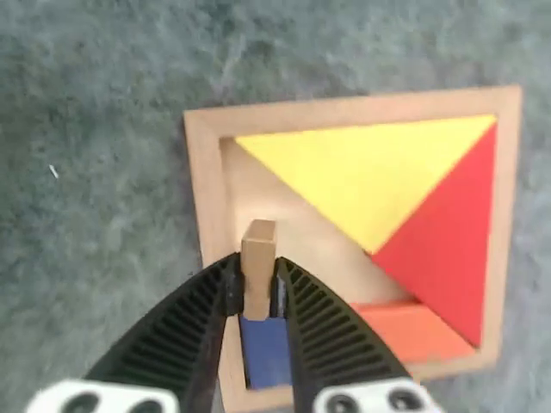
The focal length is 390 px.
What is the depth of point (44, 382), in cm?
14.7
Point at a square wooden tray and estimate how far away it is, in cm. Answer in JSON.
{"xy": [200, 198], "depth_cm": 13.1}
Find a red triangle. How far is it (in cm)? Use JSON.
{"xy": [448, 233], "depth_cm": 15.0}
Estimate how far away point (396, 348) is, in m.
0.161
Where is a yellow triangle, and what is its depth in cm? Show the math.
Position in the image: (366, 172)
Edge pixels: (365, 126), (376, 251)
Size in the image = sqrt((376 - 365)**2 + (251 - 126)**2) = 125 px
Real size ~ 4.7 cm
Depth = focal length * real size / size in the image = 390 * 4.7 / 125 = 14.7 cm
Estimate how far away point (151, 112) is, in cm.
13.0
